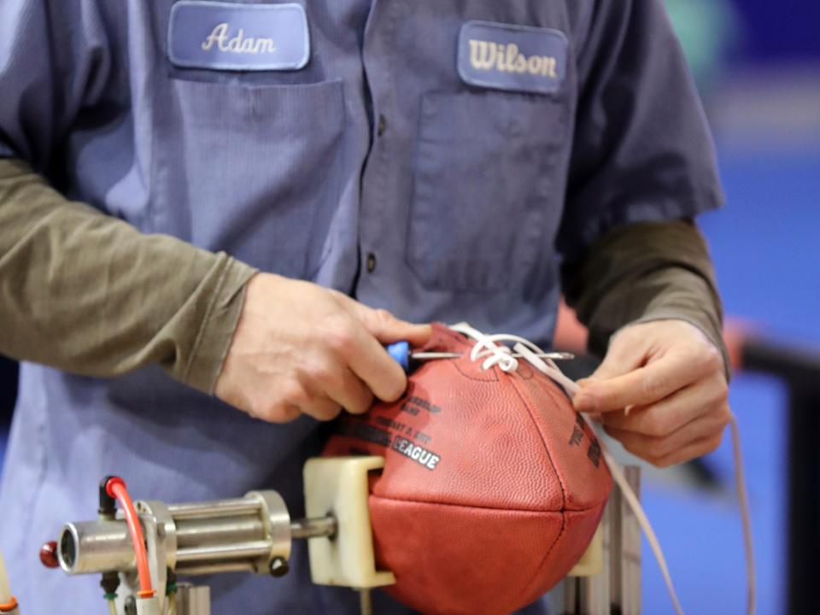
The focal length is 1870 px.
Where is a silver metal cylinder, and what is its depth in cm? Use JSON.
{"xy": [188, 537], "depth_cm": 109.7}
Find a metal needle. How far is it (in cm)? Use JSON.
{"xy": [458, 355], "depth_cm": 120.0}
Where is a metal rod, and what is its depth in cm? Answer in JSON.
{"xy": [225, 552], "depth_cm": 111.1}
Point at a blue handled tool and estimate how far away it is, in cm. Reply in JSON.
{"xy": [408, 354], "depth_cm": 119.1}
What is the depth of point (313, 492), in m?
1.217
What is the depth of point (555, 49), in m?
1.354
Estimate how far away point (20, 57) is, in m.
1.202
